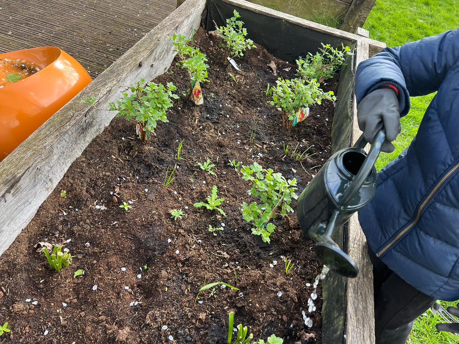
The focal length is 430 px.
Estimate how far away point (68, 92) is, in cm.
161.1
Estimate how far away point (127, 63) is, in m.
1.65
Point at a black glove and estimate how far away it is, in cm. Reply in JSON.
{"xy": [380, 116], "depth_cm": 101.1}
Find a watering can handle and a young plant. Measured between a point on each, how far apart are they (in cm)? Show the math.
Watering can handle: pixel (364, 165), depth ≈ 86.0 cm
Young plant: pixel (269, 199), depth ≈ 133.6 cm
Gap across the image ≈ 17.6 cm
Depth gap = 133.6 - 86.0 = 47.6 cm
Straight-line distance = √(gap across the image² + depth gap²) = √(17.6² + 47.6²) = 50.7 cm
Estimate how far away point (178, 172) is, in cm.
157.7
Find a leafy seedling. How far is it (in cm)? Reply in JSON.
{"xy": [211, 202], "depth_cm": 141.6}
